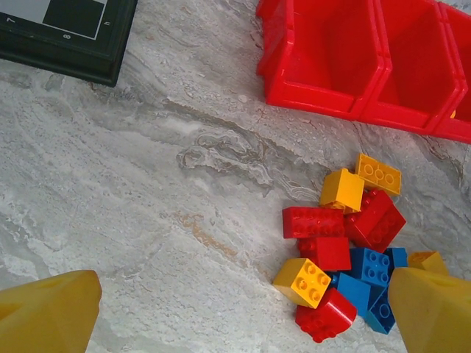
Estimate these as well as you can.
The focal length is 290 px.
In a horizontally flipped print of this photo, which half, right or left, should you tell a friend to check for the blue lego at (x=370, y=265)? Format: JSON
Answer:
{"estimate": "left"}
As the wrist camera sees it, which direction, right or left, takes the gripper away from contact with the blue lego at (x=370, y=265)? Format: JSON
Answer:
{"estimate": "left"}
